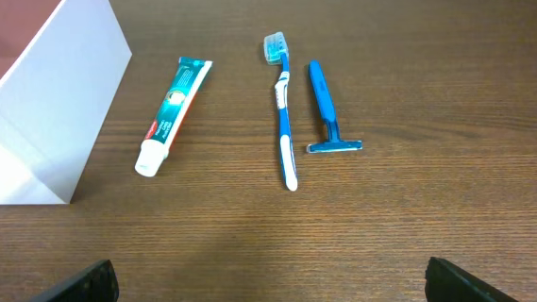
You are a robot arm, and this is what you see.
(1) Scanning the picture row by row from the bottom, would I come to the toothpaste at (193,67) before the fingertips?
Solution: no
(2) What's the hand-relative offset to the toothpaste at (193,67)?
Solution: 72 millimetres left, then 32 millimetres up, then 251 millimetres forward
